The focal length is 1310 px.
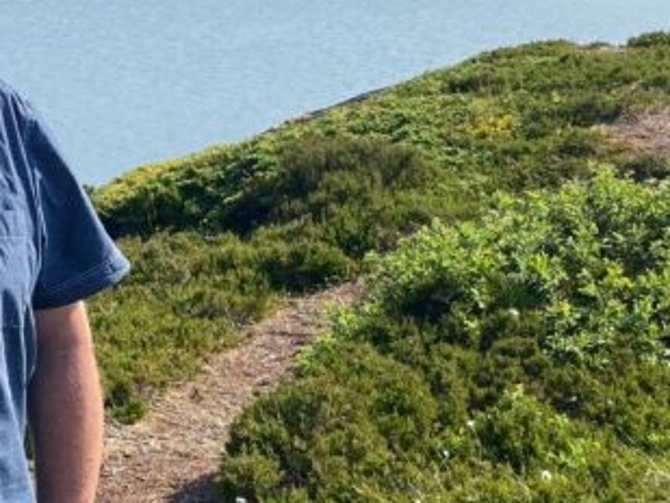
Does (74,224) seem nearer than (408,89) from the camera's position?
Yes

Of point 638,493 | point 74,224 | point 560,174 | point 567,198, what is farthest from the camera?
point 560,174

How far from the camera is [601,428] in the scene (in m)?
7.51

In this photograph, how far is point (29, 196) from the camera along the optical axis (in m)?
2.77

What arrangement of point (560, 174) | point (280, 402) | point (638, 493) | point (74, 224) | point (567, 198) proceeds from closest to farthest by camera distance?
point (74, 224) → point (638, 493) → point (280, 402) → point (567, 198) → point (560, 174)

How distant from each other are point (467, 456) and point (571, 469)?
575 mm

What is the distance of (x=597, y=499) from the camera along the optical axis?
6.59m

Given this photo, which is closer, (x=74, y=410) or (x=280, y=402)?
(x=74, y=410)

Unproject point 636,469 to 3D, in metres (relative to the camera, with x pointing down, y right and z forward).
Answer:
(1.14, 1.55, 6.97)

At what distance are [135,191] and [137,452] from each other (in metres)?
7.27

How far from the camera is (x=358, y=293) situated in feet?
36.9

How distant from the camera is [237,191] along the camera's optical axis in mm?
14671

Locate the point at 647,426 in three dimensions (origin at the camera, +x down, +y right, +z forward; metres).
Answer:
(0.99, 1.74, 7.55)

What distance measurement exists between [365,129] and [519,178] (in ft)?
10.4

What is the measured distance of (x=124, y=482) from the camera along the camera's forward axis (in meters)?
7.69

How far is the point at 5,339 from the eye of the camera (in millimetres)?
2643

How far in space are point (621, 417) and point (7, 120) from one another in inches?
217

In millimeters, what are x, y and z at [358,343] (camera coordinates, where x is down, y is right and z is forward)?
(631, 157, 8976)

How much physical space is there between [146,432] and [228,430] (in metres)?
0.63

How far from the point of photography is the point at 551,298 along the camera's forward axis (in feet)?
30.0

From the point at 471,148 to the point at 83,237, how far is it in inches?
488

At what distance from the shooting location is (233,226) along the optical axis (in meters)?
14.0

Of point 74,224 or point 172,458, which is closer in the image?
point 74,224
